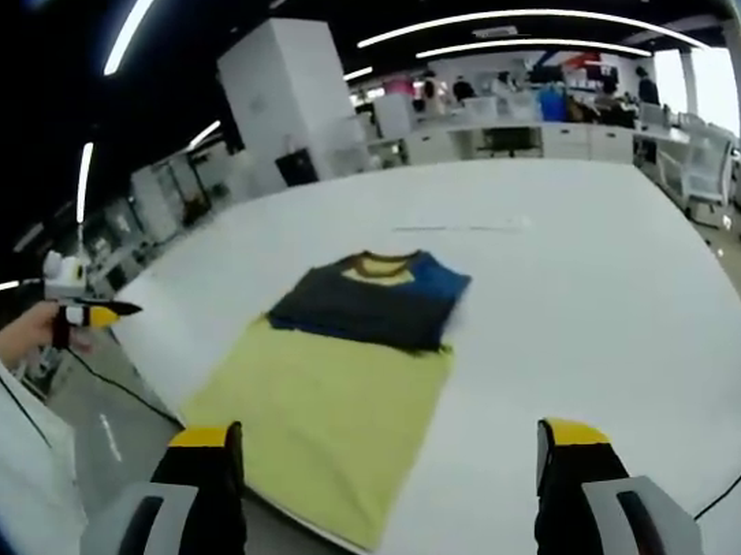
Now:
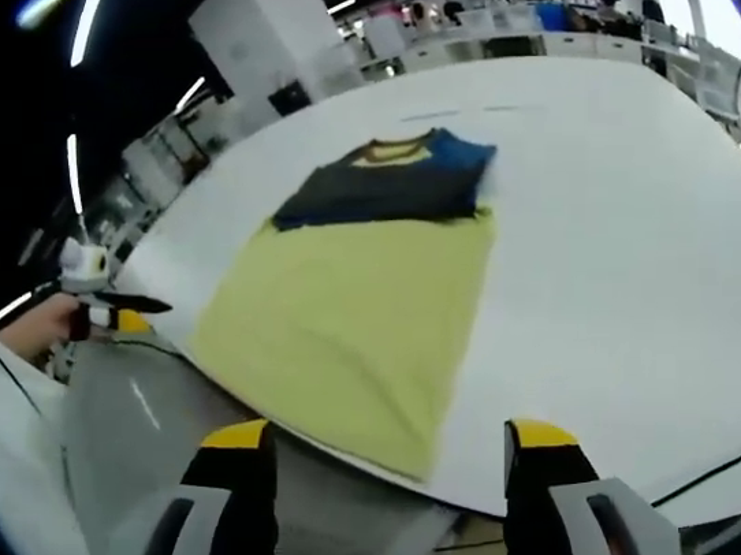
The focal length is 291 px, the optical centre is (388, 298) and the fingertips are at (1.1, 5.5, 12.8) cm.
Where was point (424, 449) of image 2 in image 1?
[374, 528]
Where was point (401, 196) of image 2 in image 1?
[380, 319]
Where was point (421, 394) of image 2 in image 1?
[376, 491]
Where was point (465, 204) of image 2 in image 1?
[432, 339]
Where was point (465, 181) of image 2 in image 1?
[436, 314]
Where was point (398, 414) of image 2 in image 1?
[357, 503]
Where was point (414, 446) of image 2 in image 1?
[367, 526]
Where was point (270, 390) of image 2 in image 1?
[254, 468]
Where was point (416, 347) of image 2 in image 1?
[376, 457]
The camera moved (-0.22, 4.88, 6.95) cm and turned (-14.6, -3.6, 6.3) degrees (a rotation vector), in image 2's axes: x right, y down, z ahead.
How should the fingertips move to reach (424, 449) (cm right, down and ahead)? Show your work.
Same point in image 1: (374, 528)
Lens distortion: too large to triangulate
Depth: about 16.6 cm
Right of the camera: about 2.2 cm
Down from the camera: about 9.6 cm
From the fingertips = (right, down, depth) - fingertips = (2.2, 9.6, 16.6) - (1.1, 5.5, 12.8) = (1.1, 4.1, 3.8) cm
Between the fingers? no
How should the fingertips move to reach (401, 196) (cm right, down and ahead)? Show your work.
Same point in image 1: (380, 319)
Lens distortion: too large to triangulate
Depth: about 32.7 cm
Right of the camera: about 1.5 cm
Down from the camera: about -12.0 cm
From the fingertips = (right, down, depth) - fingertips = (1.5, -12.0, 32.7) - (1.1, 5.5, 12.8) = (0.4, -17.5, 19.9) cm
Between the fingers? no
